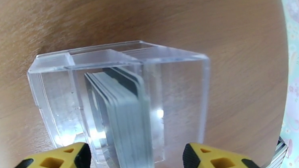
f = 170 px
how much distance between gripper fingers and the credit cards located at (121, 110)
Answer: 2.9 centimetres.
